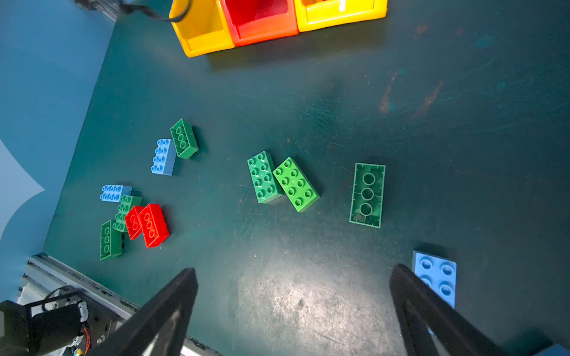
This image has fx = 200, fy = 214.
Where should a highlight box go to cover the light blue brick at pixel (438,274), right or left?
Right.

Which sideways error, left or right from the camera's view, does the overturned green brick at pixel (367,195) have when the gripper is the reference?
Right.

Suppose the image is mirrored so that its top and bottom trade places. Is the light blue brick at pixel (438,274) then on the left or right side?
Right.

